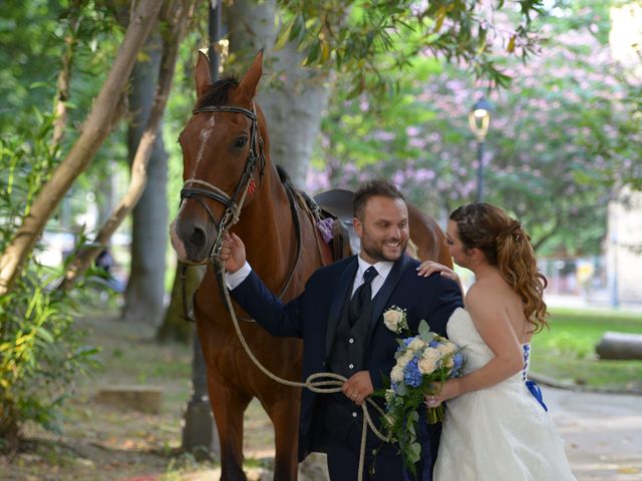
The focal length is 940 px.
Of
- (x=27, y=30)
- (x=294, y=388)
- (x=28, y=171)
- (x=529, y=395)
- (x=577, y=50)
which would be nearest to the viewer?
(x=529, y=395)

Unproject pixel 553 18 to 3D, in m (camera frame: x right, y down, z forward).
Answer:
(4.98, -4.76, 20.25)

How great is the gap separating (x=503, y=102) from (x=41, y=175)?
19.7 meters

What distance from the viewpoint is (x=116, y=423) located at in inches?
377

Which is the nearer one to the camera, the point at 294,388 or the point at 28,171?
the point at 294,388

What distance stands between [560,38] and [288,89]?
1618 cm

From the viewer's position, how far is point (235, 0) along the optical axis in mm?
8922

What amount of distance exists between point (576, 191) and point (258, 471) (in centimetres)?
2064

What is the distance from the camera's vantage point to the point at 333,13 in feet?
22.0

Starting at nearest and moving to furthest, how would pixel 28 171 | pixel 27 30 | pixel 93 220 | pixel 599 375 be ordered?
pixel 28 171 → pixel 599 375 → pixel 27 30 → pixel 93 220

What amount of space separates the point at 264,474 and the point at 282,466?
261 cm

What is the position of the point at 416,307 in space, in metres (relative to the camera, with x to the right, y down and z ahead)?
(0.40, 0.28, 3.91)

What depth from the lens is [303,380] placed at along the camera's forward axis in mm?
4258

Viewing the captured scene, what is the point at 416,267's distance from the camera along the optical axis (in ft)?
13.2

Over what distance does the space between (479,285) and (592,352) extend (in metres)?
15.2

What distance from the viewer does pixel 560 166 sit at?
2580 centimetres

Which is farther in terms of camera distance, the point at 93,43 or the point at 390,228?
the point at 93,43

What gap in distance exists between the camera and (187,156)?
4.15 metres

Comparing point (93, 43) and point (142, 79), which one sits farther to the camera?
point (142, 79)

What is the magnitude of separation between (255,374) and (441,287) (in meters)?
1.19

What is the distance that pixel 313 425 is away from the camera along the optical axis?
4.21m

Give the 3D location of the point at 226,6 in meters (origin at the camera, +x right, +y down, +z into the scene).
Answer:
(-0.89, -2.19, 8.82)

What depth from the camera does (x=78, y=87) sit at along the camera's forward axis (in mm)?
16438
